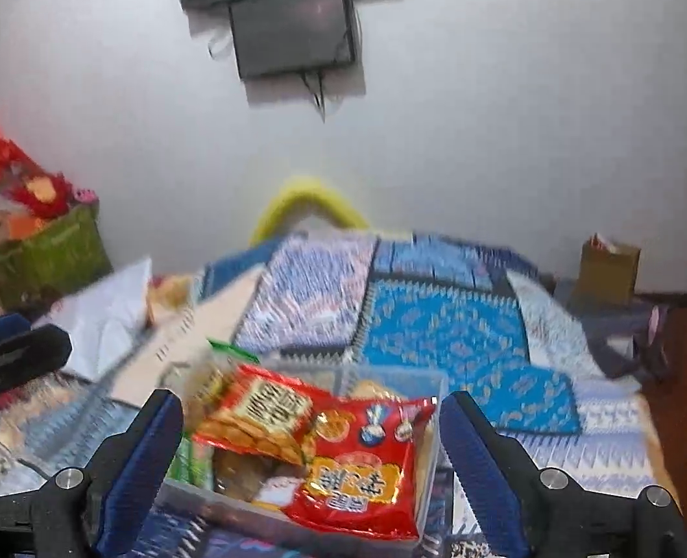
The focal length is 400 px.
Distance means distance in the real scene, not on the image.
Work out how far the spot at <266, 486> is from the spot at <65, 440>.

Close to 34.8 centimeters.

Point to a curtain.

There isn't a curtain in this view.

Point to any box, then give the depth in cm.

<373, 549>, 23.7 centimeters

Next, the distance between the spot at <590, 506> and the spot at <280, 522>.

Close to 24.2 centimeters.

